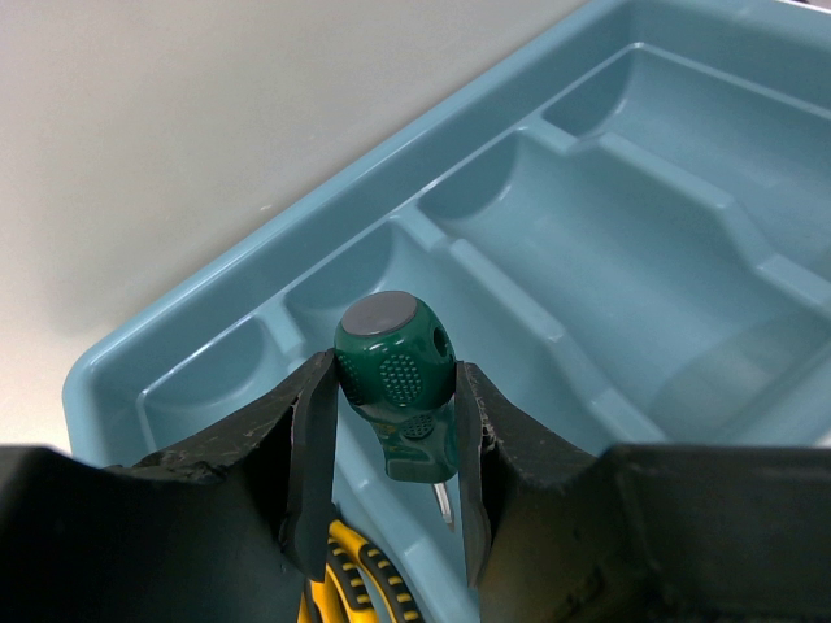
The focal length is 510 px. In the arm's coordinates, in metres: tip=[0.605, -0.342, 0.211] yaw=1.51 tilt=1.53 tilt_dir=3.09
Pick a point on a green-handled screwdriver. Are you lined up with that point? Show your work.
Green-handled screwdriver: pixel (394, 351)
Going straight down, the gripper lands at: (394, 373)
Gap right in the picture ~ 0.006 m
Gap up in the picture ~ -0.006 m, after correcting for the viewing angle (in raw pixels, the point is above the landing spot)
Picture right, in the arm's axes = (cos(yaw), sin(yaw)) = (cos(1.51), sin(1.51)) = (0.061, 0.998)
Picture up, in the arm's axes = (-sin(yaw), cos(yaw)) = (-0.998, 0.061)
Move = gap right * picture right + gap up * picture up = 0.006 * (0.061, 0.998) + (-0.006) * (-0.998, 0.061) = (0.006, 0.006) m
Goal = tip + move = (0.605, -0.342) + (0.006, 0.006) = (0.611, -0.336) m
Distance to move = sqrt(0.006**2 + 0.006**2) = 0.008 m
Lined up (within 0.02 m)? 0.008 < 0.02, so yes
